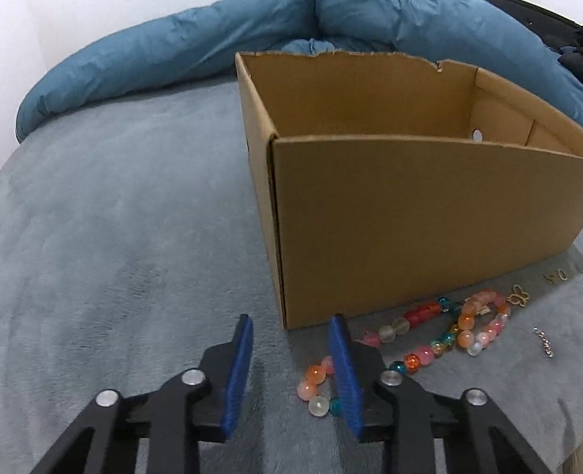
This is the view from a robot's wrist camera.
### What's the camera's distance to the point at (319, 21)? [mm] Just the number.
530

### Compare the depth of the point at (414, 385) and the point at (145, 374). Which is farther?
point at (145, 374)

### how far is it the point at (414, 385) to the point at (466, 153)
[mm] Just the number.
79

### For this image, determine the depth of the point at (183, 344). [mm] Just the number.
143

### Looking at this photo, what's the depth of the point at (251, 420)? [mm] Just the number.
113

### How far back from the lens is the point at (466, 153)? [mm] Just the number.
86

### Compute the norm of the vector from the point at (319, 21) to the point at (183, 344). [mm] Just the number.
690

